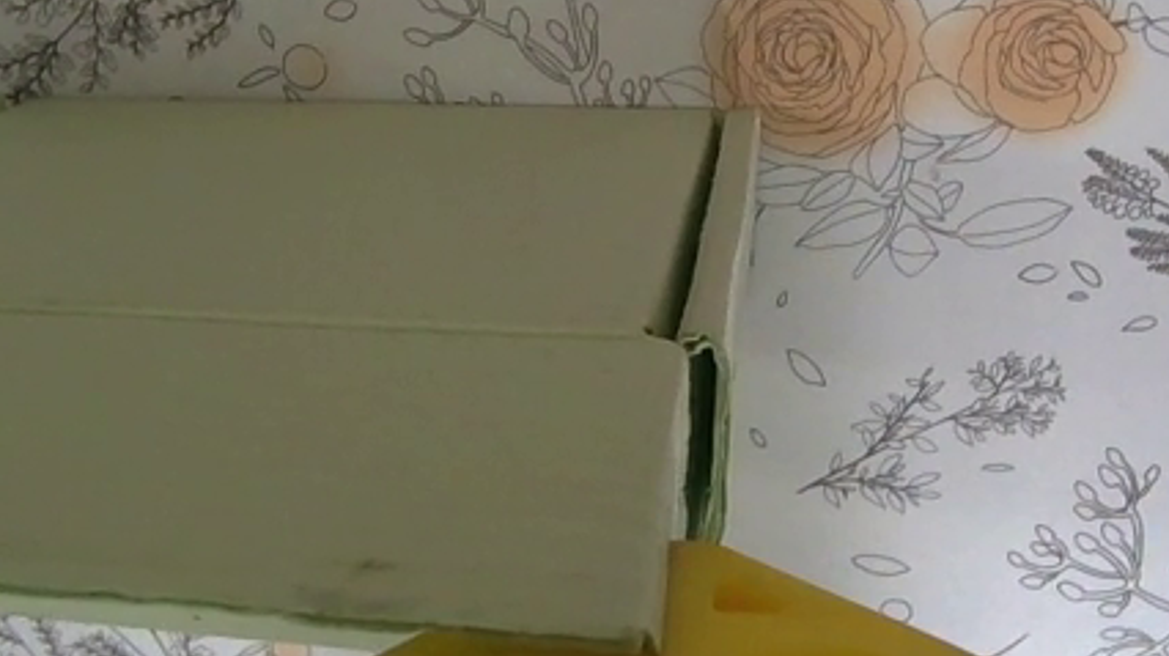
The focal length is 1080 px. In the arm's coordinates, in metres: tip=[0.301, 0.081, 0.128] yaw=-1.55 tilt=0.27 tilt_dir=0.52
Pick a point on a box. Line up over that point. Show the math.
Box: at (253, 371)
Where the gripper would land: (722, 271)
Error right in the image ≈ -0.040 m
Error up in the image ≈ 0.016 m, after correcting for the viewing angle (in raw pixels, the point is below the landing spot)
Image right, in the arm's axes = (cos(yaw), sin(yaw)) = (cos(-1.55), sin(-1.55)) = (0.021, -1.000)
Image up, in the arm's axes = (-sin(yaw), cos(yaw)) = (1.000, 0.021)
Move = error right × image right + error up × image up = -0.040 × (0.021, -1.000) + 0.016 × (1.000, 0.021) = (0.015, 0.040) m
Target = tip + move = (0.301, 0.081) + (0.015, 0.040) = (0.316, 0.121) m
Length of the move = √(0.015² + 0.040²) = 0.043 m
Lined up already (within 0.02 m)? 0.043 ≥ 0.02, so no
